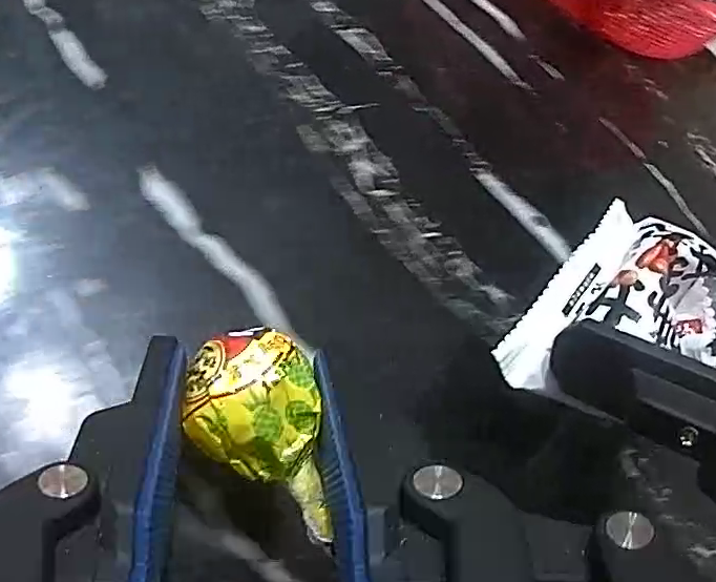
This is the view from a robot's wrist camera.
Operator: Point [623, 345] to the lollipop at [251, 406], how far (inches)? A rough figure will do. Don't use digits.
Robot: three inches
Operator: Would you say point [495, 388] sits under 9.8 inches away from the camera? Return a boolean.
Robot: true
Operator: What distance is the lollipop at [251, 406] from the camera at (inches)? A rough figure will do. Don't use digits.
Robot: four inches
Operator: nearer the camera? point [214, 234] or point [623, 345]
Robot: point [623, 345]
